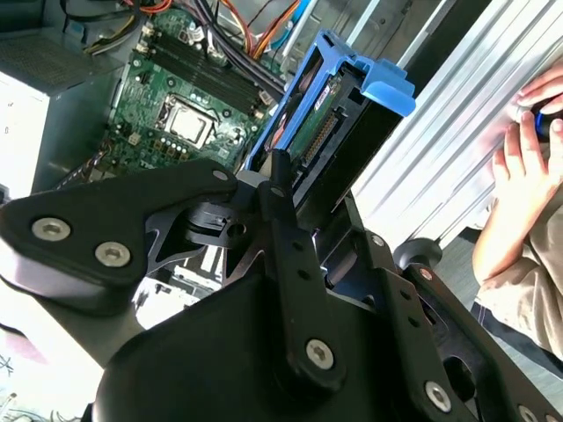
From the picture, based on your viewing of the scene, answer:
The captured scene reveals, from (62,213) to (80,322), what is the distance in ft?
0.074

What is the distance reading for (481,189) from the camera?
19.49 inches

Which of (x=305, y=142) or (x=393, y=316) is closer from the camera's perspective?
(x=393, y=316)

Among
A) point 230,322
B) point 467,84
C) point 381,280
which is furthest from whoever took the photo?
point 467,84

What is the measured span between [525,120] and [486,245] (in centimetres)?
24.5

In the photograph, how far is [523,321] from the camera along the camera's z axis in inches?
20.56

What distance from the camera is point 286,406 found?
0.199ft

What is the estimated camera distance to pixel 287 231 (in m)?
0.095

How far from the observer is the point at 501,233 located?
546 mm

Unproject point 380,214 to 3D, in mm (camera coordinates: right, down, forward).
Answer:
(150, 9, 523)

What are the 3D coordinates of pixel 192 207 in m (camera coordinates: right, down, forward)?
(-0.026, -0.001, 0.104)

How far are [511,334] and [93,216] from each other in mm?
650

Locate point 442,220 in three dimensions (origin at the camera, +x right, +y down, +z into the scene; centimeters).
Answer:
(24.6, 1.7, 52.5)

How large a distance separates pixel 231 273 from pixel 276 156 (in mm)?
60

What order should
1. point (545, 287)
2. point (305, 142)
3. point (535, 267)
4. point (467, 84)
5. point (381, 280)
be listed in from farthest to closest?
point (535, 267)
point (545, 287)
point (467, 84)
point (305, 142)
point (381, 280)

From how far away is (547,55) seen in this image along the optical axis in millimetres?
402

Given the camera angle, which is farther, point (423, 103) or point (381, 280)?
point (423, 103)

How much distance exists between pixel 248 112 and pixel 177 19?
0.126 meters

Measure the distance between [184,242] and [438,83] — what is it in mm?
419

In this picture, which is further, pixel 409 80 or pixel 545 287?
pixel 545 287

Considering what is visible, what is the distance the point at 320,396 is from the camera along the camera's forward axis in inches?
2.43

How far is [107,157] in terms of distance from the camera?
47.0cm

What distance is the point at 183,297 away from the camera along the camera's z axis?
15.19 inches
